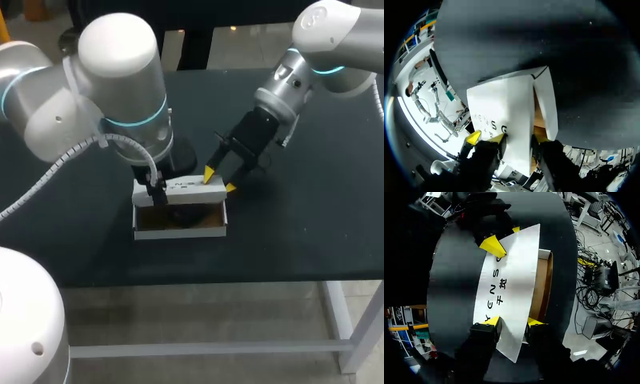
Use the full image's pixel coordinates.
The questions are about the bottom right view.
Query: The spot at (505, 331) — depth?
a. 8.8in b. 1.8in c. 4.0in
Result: c. 4.0in
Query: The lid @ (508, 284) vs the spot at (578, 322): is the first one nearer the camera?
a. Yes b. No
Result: a. Yes
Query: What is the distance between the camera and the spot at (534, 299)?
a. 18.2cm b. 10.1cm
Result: a. 18.2cm
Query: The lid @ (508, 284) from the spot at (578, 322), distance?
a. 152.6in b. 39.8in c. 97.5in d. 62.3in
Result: b. 39.8in
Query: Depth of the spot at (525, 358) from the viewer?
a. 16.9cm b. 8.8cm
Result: a. 16.9cm
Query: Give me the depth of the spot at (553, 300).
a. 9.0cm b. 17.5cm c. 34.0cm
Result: b. 17.5cm
